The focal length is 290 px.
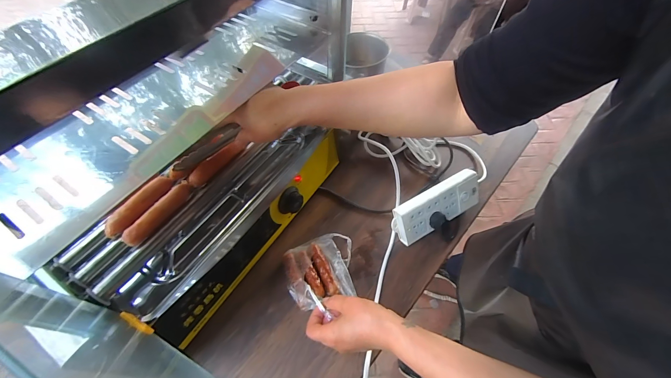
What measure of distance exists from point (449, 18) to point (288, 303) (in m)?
2.10

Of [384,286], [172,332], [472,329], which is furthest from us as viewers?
[472,329]

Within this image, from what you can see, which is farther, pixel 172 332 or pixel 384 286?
pixel 384 286

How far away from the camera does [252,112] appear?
37.7 cm

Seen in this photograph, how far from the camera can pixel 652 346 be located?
198 mm

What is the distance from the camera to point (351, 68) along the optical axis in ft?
2.28

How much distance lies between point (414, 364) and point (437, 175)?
451 millimetres

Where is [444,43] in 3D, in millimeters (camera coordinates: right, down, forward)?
(776, -1033, 2092)

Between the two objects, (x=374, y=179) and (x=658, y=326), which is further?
(x=374, y=179)

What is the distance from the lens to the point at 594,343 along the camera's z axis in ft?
0.80

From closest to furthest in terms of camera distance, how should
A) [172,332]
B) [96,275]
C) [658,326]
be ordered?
[658,326] < [96,275] < [172,332]

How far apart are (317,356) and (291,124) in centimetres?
38.2

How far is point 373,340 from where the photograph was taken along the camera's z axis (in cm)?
36.8

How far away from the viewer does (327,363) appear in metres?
0.49

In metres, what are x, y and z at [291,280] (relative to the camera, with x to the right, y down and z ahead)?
(-0.077, 0.161, 0.515)

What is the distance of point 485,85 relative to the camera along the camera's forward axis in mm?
312

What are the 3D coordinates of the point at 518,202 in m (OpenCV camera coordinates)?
(0.935, 0.070, 1.497)

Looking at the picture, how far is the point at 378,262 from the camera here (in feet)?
1.89

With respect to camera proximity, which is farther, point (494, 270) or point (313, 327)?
point (494, 270)

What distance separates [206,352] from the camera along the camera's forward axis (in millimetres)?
486

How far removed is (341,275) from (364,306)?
0.471 feet

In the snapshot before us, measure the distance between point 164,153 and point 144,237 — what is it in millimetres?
134

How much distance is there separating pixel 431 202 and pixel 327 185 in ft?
0.76
